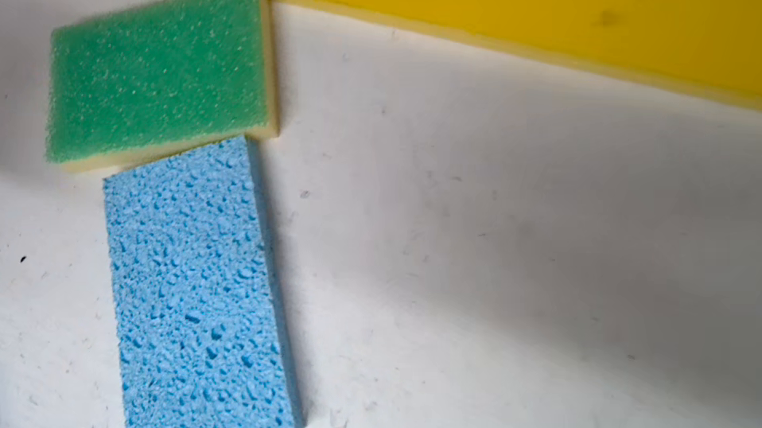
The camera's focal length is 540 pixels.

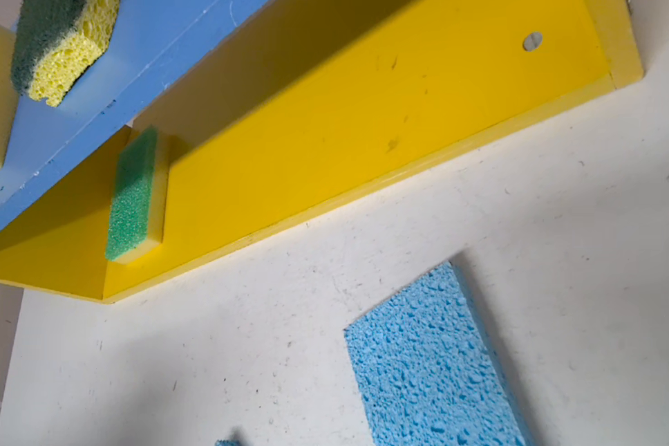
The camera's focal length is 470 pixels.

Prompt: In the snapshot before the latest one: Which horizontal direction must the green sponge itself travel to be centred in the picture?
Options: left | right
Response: right

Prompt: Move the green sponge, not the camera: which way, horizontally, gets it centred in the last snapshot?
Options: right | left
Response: right

